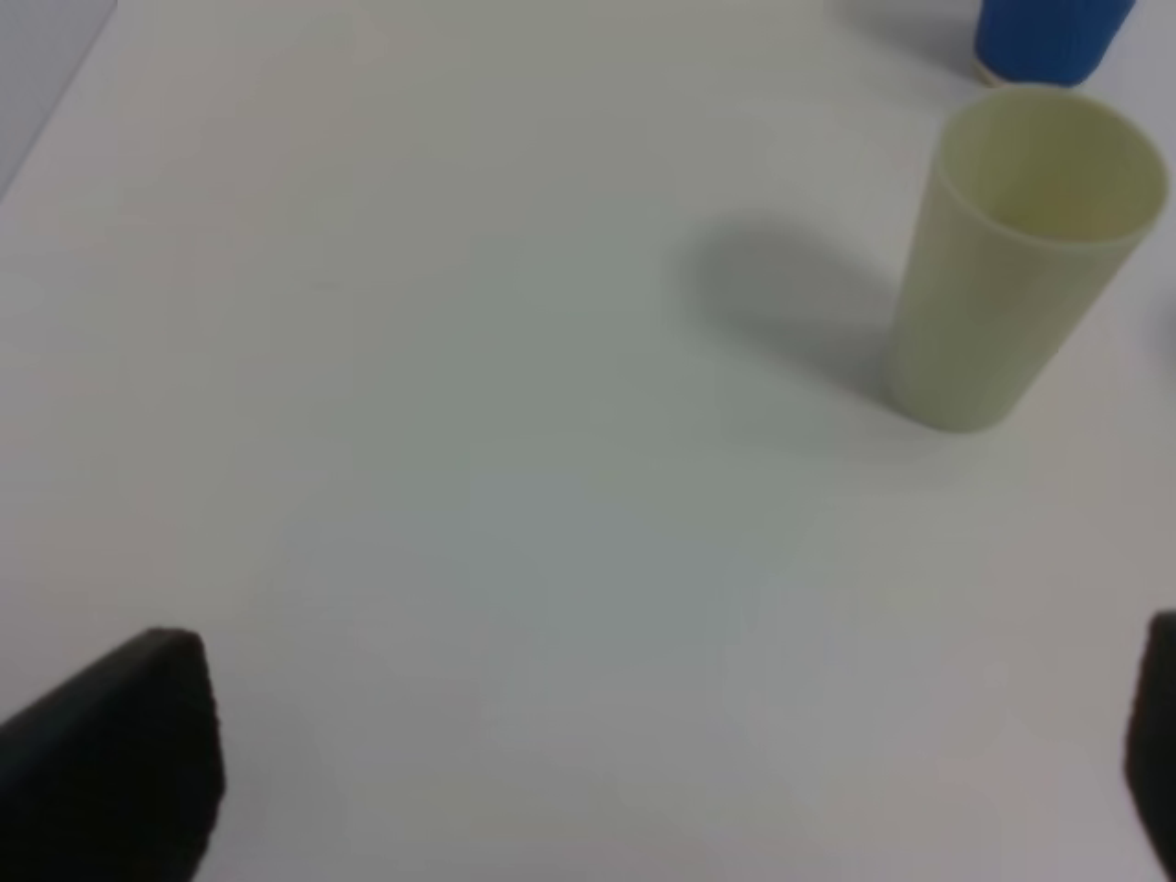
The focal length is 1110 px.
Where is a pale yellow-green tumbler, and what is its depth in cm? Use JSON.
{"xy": [1020, 258], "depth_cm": 32.6}
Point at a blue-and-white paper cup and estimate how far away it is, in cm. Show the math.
Position in the image: (1048, 35)
Edge pixels: (972, 44), (1108, 44)
Span in pixels = 1108 - 972 = 136 px
Real span ≈ 5.9 cm
Distance from the camera = focal length × real span / span in pixels = 1110 × 5.9 / 136 = 48.2 cm
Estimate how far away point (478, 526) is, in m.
0.380
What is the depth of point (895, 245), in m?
0.474
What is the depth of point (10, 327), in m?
0.425
